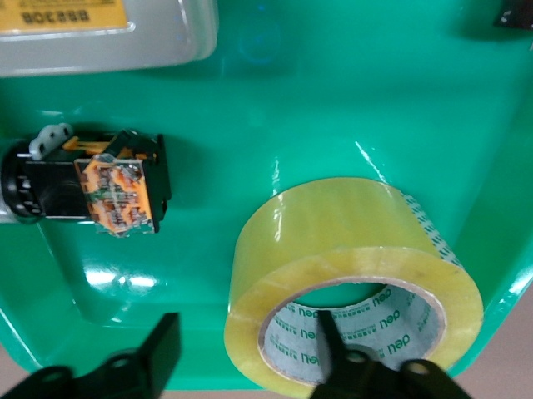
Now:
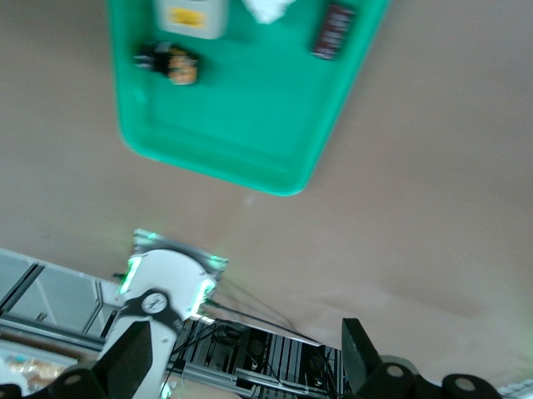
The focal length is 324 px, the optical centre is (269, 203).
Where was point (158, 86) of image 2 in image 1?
[75, 240]
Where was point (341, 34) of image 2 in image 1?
out of view
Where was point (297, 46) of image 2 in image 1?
[436, 45]
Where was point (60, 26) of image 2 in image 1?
out of view
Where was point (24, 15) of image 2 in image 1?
out of view
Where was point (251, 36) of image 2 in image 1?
[295, 49]
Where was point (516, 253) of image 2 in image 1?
out of view
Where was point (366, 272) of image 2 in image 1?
out of view
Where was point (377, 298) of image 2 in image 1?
out of view
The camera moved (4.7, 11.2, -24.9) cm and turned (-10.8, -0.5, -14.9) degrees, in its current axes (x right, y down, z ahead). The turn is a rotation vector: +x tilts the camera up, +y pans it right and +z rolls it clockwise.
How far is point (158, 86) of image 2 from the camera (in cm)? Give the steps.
Same point in image 1: (75, 240)
Lens distortion: small
With the camera's turn undone = (75, 240) rotated by (10.8, 0.5, 14.9) degrees = (82, 128)
Shift in x = 82 − 158 = -76 px
Pixels from centre = 82 − 269 = -187 px
Depth = (focal length × move right − pixels from centre × move ahead) ÷ shift = (324 × 4.7 − (-187) × (-24.9)) ÷ (-76) = (1522.8 − 4656.3) ÷ (-76) = -3133.5 ÷ (-76) = 41.2 cm
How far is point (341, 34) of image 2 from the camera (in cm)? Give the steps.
Same point in image 1: out of view, so can't triangulate
Depth by eye ≈ 31.7 cm
